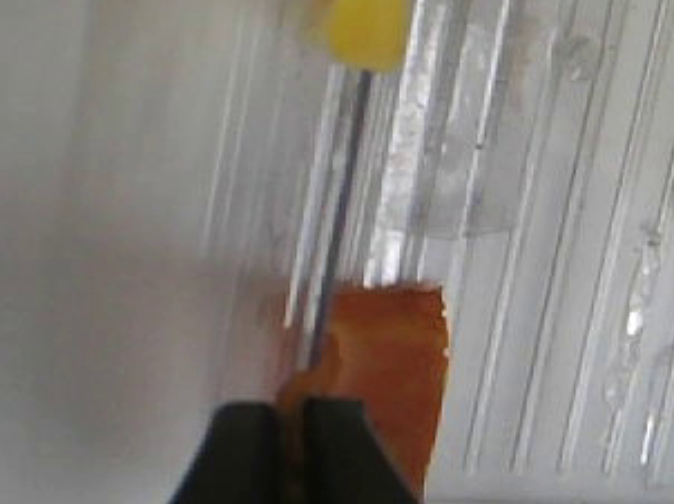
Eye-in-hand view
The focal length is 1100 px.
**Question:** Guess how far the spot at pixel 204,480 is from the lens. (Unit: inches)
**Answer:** roughly 3.9 in

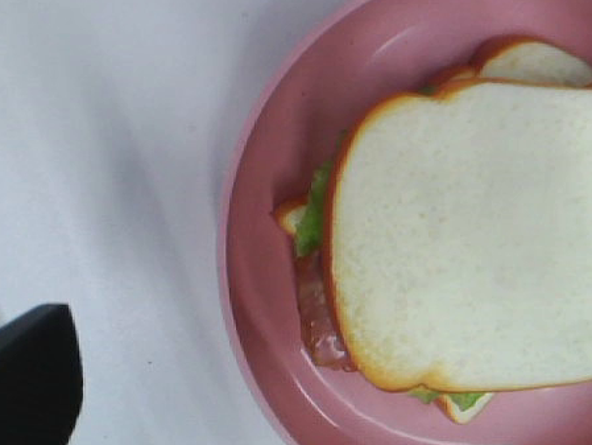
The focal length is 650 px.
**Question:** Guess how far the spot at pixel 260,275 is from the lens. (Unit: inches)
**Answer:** roughly 9.7 in

